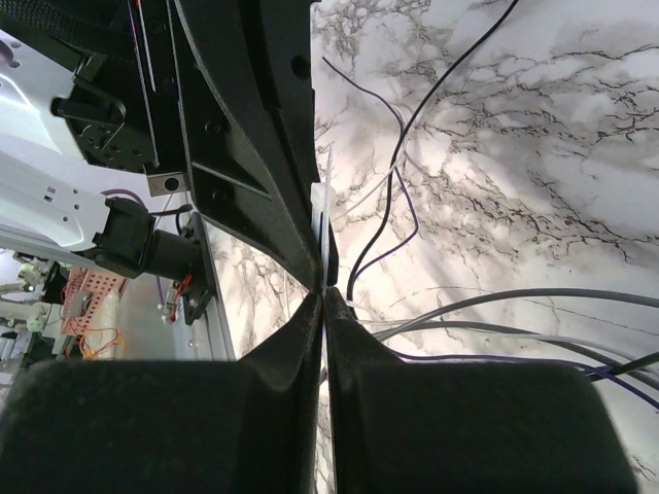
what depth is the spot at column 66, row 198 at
Somewhere near 439 mm.
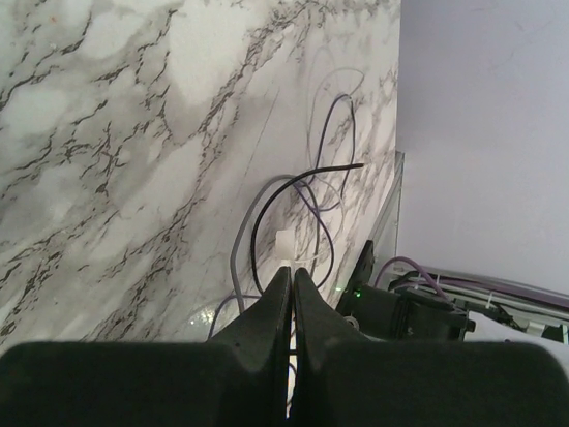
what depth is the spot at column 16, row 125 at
Somewhere near 120 mm.
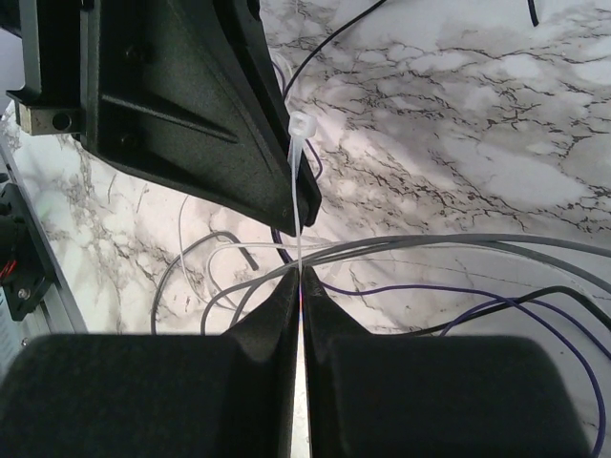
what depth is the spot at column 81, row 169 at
Somewhere near 414 mm.
